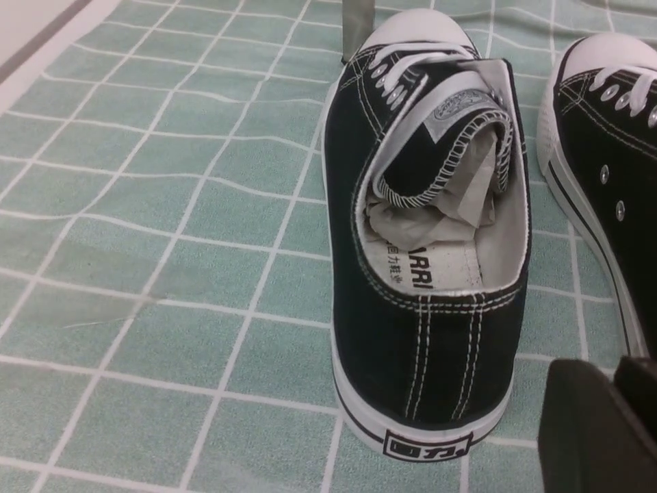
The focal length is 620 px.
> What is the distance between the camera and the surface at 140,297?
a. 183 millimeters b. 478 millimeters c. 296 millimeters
c. 296 millimeters
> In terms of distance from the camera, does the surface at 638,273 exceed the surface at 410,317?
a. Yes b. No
a. Yes
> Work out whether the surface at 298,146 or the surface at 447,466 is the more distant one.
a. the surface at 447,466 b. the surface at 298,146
b. the surface at 298,146
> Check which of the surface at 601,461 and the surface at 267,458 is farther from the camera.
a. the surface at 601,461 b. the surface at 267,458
b. the surface at 267,458
